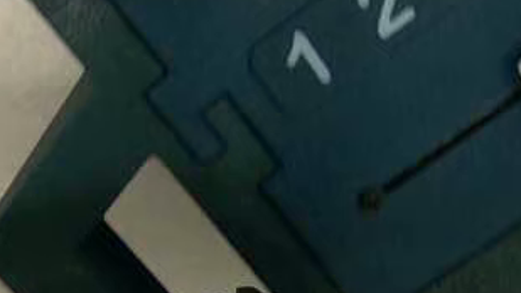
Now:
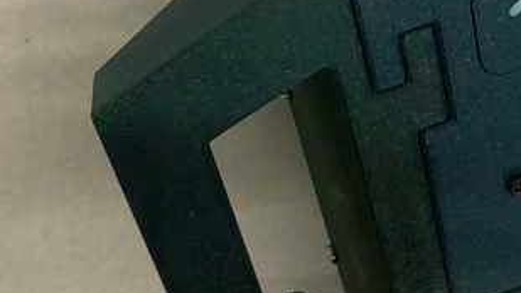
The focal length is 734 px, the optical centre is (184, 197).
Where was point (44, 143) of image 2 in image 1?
out of view
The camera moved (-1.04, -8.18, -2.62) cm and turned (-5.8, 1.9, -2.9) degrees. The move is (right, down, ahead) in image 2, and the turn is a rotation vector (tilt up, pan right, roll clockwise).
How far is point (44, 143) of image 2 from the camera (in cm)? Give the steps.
Same point in image 1: out of view, so can't triangulate
Depth by eye ≈ 21.1 cm
